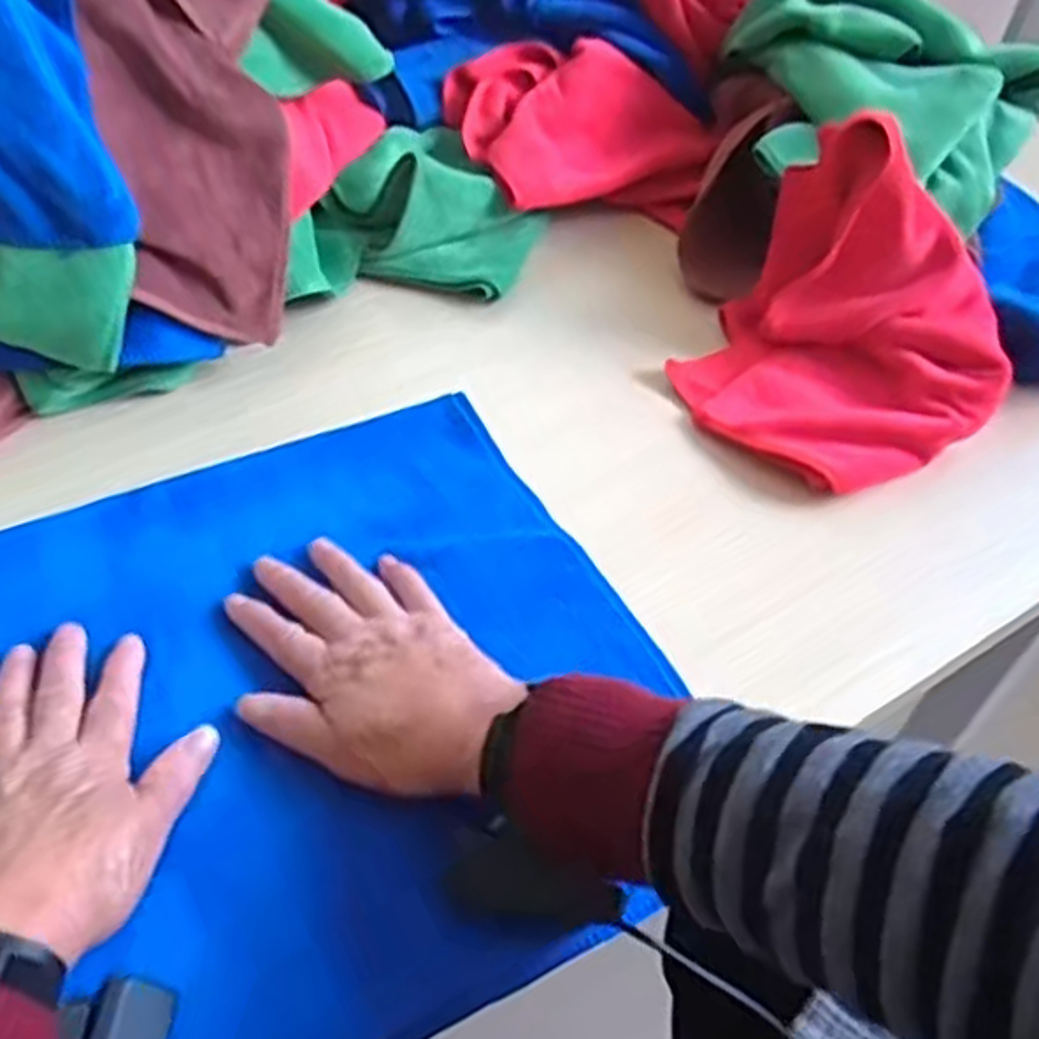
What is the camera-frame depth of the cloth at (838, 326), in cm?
63.5
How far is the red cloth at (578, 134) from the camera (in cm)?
80.2
